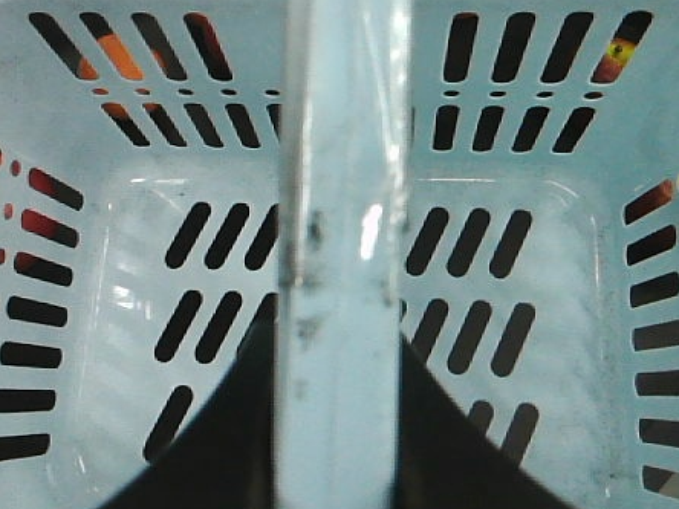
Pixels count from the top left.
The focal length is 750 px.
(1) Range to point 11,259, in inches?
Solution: Looking through the camera, point 11,259 is about 11.1 in away.
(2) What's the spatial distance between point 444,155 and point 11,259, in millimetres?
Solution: The Euclidean distance from point 444,155 to point 11,259 measures 180 mm.
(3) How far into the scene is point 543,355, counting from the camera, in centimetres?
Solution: Relative to the camera, point 543,355 sits at a depth of 32.0 cm.
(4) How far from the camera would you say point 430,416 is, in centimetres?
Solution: Along the camera's viewing axis, point 430,416 is 8.8 cm out.
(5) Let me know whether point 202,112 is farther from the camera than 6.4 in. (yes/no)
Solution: Yes
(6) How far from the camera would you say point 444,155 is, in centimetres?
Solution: The depth of point 444,155 is 32.8 cm.
